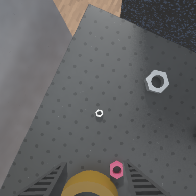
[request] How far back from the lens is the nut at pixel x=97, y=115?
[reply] 34.0 cm, roughly.
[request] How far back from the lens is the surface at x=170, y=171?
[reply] 33.3 cm, roughly.
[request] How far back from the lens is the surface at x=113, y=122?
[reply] 34.4 cm, roughly.
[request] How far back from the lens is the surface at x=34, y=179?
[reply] 35.1 cm, roughly.
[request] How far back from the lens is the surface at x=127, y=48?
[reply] 34.7 cm, roughly.
